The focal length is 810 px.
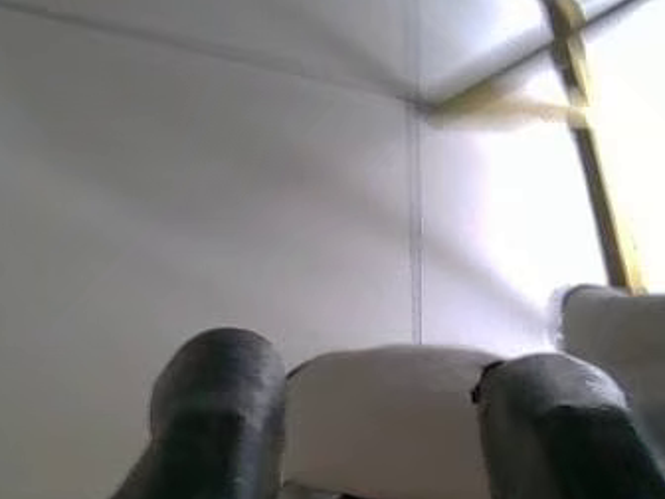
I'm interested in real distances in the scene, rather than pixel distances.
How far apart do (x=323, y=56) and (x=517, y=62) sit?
220 millimetres

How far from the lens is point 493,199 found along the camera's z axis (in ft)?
3.05

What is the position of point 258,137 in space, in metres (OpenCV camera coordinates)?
(-0.078, -0.113, 0.832)

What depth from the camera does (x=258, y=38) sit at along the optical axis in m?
0.86

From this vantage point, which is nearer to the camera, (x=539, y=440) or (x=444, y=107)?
(x=539, y=440)

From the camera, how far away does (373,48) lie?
35.67 inches

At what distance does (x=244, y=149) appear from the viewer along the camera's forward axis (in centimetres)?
82.3

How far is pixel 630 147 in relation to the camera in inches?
40.65

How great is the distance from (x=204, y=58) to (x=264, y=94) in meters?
0.07

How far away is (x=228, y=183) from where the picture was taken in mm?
810

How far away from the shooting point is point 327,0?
896mm

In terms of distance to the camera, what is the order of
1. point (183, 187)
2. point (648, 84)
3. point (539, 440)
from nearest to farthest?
point (539, 440) → point (183, 187) → point (648, 84)

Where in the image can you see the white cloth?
(390, 416)

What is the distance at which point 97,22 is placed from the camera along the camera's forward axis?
805 mm

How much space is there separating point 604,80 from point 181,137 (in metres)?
0.56

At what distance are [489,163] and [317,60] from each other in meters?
0.23

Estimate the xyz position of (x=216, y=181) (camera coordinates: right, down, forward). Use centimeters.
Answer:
(-11.7, -6.7, 80.6)

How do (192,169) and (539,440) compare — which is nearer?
(539,440)
